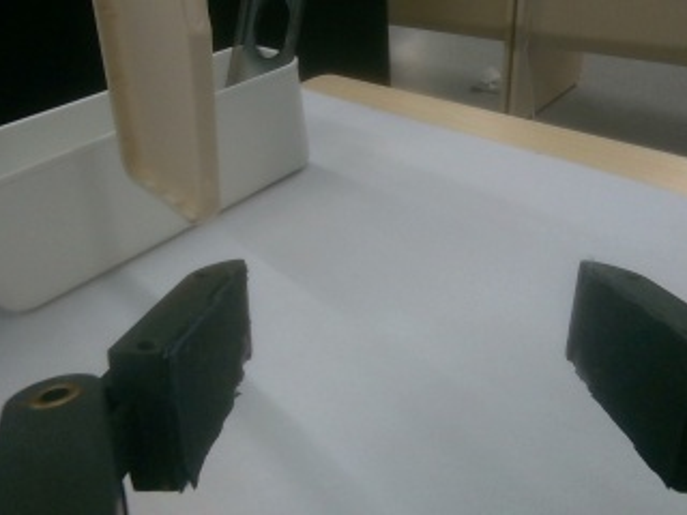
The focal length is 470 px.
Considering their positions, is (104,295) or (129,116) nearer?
(129,116)

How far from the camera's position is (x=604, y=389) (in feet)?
0.280

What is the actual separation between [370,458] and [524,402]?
0.080 meters

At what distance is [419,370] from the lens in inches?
9.73

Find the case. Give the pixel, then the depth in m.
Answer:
(159, 97), 0.215 m

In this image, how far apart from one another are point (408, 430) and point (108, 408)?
18.1 centimetres

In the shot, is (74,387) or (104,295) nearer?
(74,387)

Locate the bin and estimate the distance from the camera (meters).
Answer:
[76, 215], 0.318 meters

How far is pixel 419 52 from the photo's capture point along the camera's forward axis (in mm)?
2627

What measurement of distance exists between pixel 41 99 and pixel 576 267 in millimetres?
897

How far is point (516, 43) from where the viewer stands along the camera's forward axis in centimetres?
162.7

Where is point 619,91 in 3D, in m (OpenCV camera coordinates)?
(1.215, -0.732, 1.978)

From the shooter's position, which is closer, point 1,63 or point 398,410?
point 398,410

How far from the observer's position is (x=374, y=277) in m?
0.306

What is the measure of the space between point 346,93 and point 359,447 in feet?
1.677

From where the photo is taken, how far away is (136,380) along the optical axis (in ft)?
0.216

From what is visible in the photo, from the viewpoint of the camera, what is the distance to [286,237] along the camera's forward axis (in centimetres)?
35.5

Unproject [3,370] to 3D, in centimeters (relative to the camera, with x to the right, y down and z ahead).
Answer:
(-20.7, 6.9, 29.4)

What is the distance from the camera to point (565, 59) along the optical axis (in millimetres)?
1910
